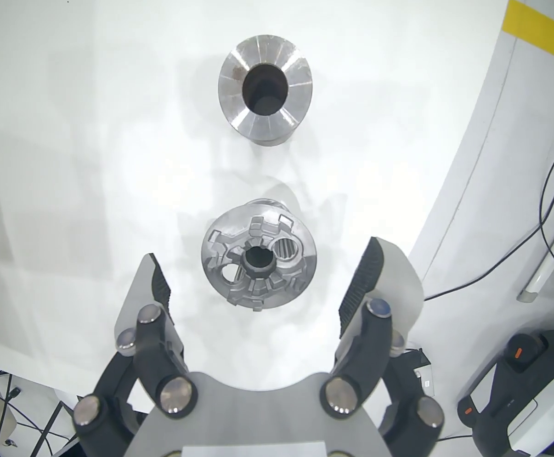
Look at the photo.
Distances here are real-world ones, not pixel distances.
distance from the spot at <416, 59> to the spot at <103, 331> ... 32.1 centimetres
distance from the spot at <265, 22> to the spot at <224, 309> ... 19.7 centimetres
distance from the spot at <221, 355> to the spot at <403, 308> ... 18.0 centimetres
the spot at <416, 59> z-depth ... 12.2 centimetres
the spot at <350, 109> distance to camera ... 13.2 centimetres
estimated depth of the spot at <403, 308> ... 8.2 centimetres
